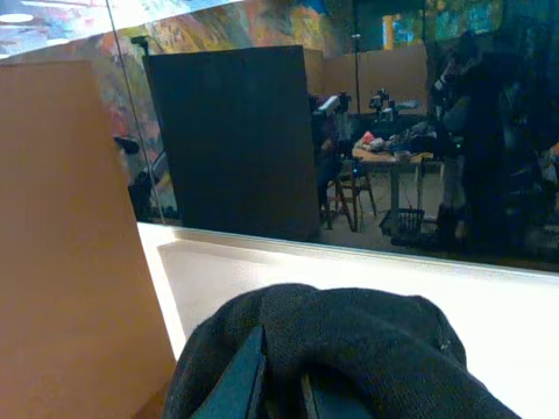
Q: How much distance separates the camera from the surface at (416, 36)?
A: 22.0 inches
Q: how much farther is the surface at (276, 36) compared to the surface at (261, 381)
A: 23.4 inches
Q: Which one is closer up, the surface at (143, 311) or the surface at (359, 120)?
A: the surface at (359, 120)
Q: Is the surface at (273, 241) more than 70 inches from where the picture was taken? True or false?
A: false
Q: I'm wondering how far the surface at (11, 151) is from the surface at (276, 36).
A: 18.8 inches
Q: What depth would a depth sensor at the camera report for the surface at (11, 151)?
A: 24.0 inches
